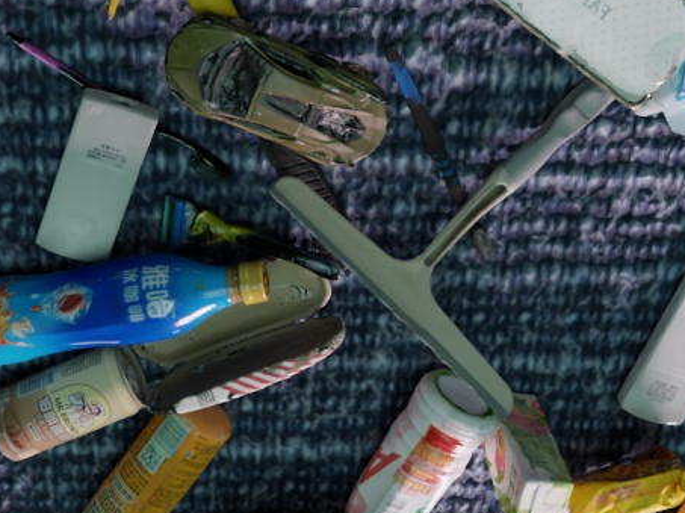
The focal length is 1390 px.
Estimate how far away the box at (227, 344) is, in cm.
103.7
